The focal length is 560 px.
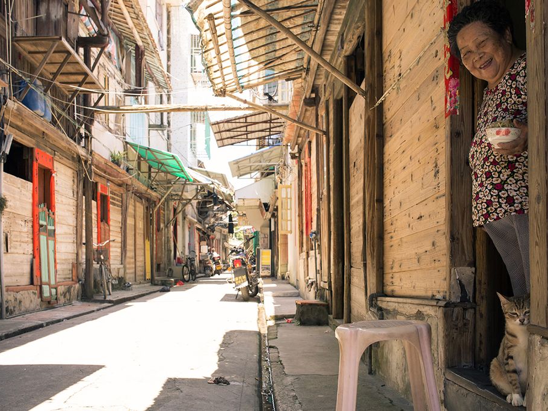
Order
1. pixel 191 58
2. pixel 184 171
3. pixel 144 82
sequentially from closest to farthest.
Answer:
1. pixel 184 171
2. pixel 144 82
3. pixel 191 58

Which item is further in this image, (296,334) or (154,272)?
(154,272)

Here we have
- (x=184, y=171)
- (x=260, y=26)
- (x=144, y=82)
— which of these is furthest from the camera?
(x=144, y=82)

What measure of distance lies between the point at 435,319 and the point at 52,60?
1050cm

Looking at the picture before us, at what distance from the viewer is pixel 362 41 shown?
273 inches

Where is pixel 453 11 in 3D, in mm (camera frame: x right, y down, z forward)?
(1013, -1098, 3171)

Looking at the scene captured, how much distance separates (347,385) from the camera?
2535 millimetres

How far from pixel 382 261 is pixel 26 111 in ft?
25.7

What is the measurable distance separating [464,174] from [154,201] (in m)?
22.6

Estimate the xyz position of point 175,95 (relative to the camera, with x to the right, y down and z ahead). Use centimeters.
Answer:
(-586, -653, 3304)

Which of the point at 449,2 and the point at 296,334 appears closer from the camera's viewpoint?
the point at 449,2

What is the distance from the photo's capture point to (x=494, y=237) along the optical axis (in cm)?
273

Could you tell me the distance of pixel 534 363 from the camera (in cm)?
207

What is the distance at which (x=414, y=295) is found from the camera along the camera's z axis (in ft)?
13.1

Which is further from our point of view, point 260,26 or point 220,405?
point 260,26

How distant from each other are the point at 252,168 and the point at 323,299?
1657 centimetres

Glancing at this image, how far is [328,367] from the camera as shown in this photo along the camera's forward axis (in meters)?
5.33

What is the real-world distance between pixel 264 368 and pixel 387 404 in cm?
215

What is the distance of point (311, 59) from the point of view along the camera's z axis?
8.33 metres

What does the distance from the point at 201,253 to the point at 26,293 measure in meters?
31.7

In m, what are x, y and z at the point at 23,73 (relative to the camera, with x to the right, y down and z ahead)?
(-4.98, -2.63, 11.00)

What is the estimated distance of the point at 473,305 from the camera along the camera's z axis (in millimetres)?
3119

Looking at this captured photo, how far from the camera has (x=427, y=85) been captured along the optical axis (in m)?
3.74
